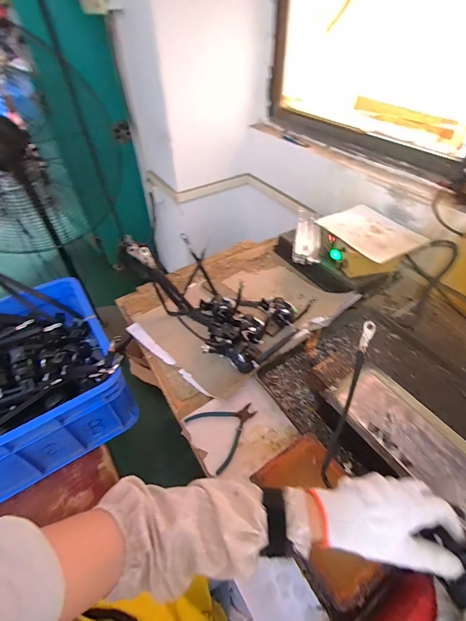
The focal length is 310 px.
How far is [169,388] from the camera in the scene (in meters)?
0.744

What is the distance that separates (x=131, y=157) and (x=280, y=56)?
1.004m

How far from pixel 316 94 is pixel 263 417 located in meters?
1.220

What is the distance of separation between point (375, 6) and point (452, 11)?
0.230 metres

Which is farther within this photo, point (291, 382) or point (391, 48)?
point (391, 48)

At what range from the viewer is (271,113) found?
1.321 meters

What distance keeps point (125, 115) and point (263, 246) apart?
1192 millimetres

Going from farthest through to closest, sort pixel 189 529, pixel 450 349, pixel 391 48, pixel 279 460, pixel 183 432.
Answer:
1. pixel 391 48
2. pixel 450 349
3. pixel 183 432
4. pixel 279 460
5. pixel 189 529

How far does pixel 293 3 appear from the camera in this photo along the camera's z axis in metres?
1.077

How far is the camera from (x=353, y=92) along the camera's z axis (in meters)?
1.085

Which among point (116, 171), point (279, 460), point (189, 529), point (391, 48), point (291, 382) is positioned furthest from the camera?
point (116, 171)

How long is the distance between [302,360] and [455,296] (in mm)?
514

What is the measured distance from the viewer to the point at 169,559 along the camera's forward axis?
0.293m

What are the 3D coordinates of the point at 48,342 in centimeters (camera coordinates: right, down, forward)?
(-47.3, 8.3, 78.9)

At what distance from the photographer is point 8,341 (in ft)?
2.385

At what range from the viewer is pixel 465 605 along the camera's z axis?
0.980 feet

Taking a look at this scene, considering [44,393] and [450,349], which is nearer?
[44,393]

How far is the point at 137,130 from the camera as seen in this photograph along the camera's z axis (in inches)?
65.67

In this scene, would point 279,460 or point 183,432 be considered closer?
point 279,460

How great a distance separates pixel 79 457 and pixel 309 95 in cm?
144.7

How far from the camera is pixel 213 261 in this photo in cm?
107.8

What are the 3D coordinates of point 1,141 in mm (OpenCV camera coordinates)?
(-791, -578, 1050)

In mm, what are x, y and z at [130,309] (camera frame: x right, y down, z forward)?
(-310, -3, 935)
